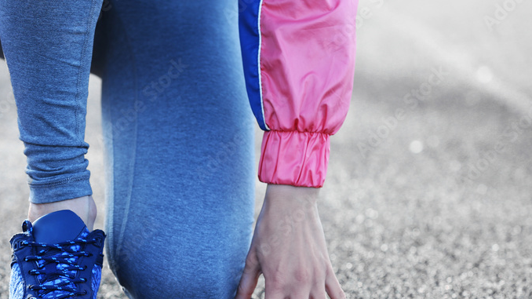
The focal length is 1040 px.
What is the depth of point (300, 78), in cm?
104.4
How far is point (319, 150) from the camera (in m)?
1.057
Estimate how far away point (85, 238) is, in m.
1.090
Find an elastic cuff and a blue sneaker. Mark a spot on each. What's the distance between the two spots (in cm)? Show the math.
Elastic cuff: at (294, 158), depth ≈ 104.8 cm
Blue sneaker: at (55, 298), depth ≈ 105.5 cm
Gap across the image ≈ 28.1 cm
Depth gap = 105.5 - 104.8 = 0.7 cm
Total distance = √(gap across the image² + depth gap²) = √(28.1² + 0.7²) = 28.1 cm
